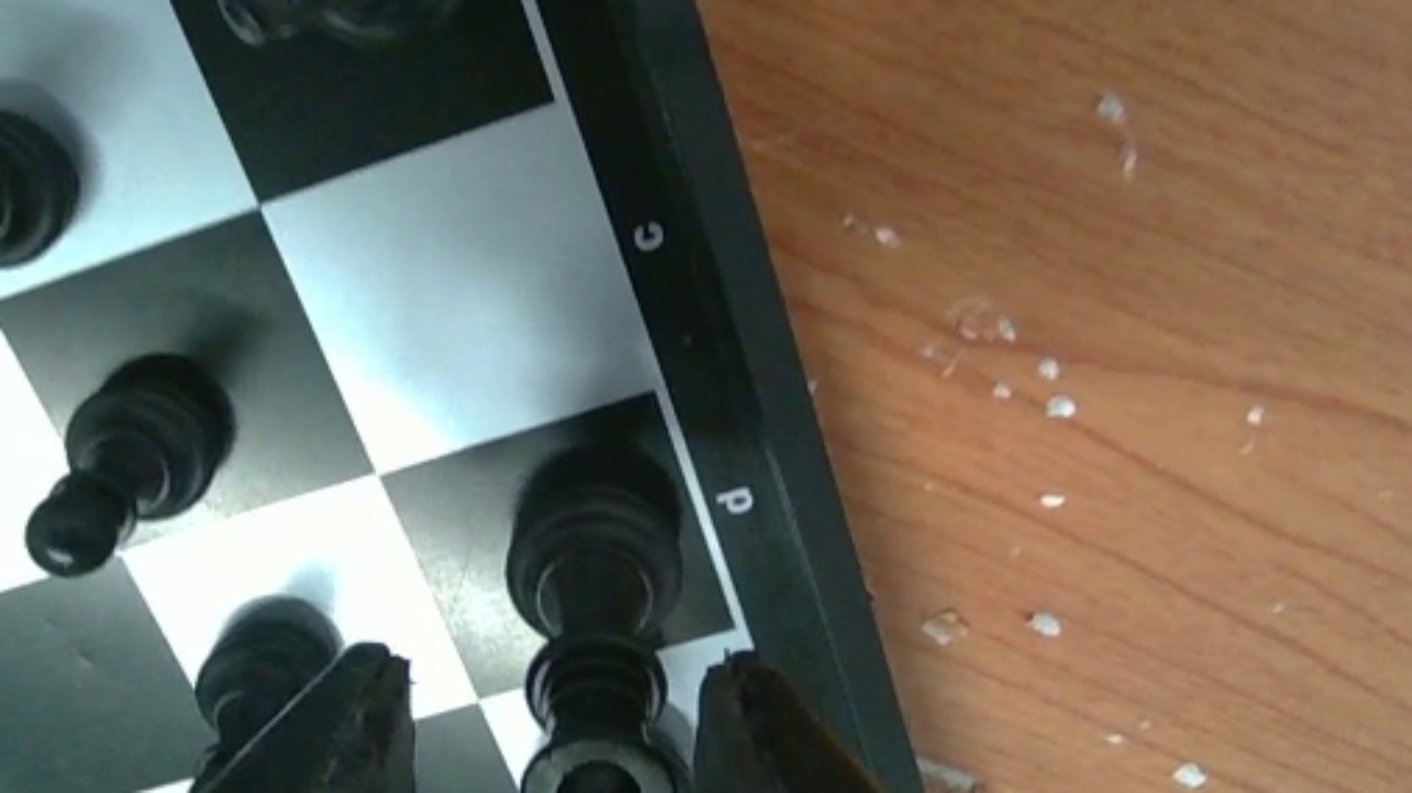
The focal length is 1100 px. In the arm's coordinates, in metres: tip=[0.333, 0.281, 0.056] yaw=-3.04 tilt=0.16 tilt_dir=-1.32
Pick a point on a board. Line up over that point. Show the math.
Board: at (460, 254)
Where the gripper would land: (567, 691)
Offset right in the picture ≈ -0.011 m
Offset up in the picture ≈ 0.032 m
Picture right, in the arm's axes = (cos(yaw), sin(yaw)) = (cos(-3.04), sin(-3.04)) = (-0.995, -0.101)
Picture up, in the arm's axes = (-sin(yaw), cos(yaw)) = (0.101, -0.995)
Move = offset right × picture right + offset up × picture up = -0.011 × (-0.995, -0.101) + 0.032 × (0.101, -0.995) = (0.014, -0.031) m
Target = tip + move = (0.333, 0.281) + (0.014, -0.031) = (0.347, 0.250) m
Length of the move = √(0.014² + (-0.031)²) = 0.034 m
Lined up already (within 0.02 m)? 0.034 ≥ 0.02, so no
